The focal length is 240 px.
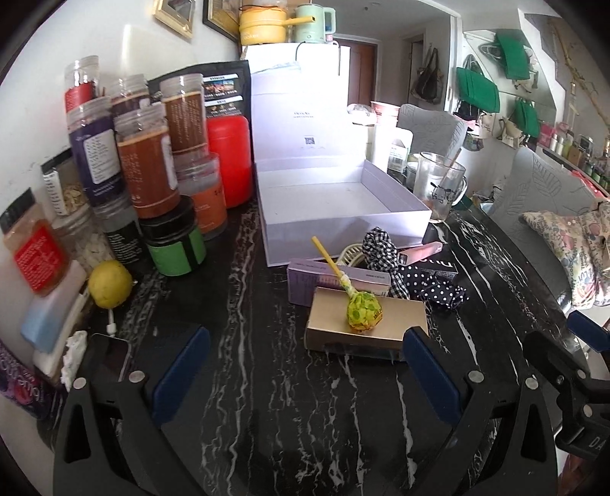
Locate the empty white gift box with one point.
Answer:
(336, 213)

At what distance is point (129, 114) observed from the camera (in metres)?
0.14

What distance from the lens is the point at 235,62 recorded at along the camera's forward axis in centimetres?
33.7

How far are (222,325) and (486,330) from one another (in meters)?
0.29

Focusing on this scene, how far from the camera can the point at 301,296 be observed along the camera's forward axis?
225 mm

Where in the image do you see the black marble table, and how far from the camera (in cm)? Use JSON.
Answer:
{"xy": [267, 401], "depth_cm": 15.9}

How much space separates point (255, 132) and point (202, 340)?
0.44 metres

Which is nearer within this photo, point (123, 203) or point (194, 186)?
point (123, 203)

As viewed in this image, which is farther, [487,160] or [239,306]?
[487,160]

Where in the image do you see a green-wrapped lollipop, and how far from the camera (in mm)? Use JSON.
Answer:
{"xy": [363, 312], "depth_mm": 156}

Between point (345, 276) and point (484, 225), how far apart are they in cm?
41.7

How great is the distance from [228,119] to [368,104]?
12.990 feet

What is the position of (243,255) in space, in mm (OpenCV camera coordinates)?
(-78, -3, 292)

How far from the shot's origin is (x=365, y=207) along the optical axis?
1.277 ft

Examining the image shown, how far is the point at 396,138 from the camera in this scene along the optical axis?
21.01 inches

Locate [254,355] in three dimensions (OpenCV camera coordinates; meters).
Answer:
(-0.043, 0.085, 0.191)

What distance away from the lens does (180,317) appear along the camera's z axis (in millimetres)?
215

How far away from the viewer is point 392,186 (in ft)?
1.20

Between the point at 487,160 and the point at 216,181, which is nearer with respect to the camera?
the point at 216,181

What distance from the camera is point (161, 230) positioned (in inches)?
8.43
